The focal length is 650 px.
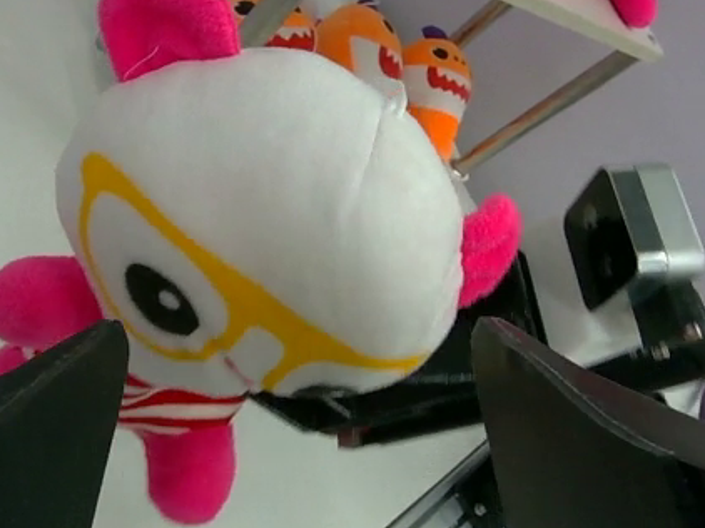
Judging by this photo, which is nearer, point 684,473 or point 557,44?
point 684,473

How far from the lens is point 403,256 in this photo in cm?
14.1

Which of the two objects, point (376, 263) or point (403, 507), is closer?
point (376, 263)

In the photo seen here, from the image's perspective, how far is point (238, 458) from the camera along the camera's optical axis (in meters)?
0.581

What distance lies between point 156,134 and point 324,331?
5.8 centimetres

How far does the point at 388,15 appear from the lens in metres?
1.113

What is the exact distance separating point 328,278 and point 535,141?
0.918m

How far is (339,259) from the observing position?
0.460 feet

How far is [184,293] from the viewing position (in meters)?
0.154

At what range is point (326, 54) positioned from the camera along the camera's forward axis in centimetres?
73.2

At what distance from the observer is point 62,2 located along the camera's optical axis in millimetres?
661

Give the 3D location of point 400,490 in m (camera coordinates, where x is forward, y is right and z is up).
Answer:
(0.695, 0.049, -0.237)

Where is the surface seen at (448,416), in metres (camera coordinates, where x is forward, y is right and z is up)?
(0.245, 0.035, -0.056)

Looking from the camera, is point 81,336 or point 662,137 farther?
point 662,137

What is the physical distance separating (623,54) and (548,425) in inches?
29.57

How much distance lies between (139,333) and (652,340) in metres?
0.157

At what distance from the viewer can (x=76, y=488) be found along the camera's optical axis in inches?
4.47

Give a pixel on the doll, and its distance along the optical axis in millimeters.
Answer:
(249, 236), 143 millimeters
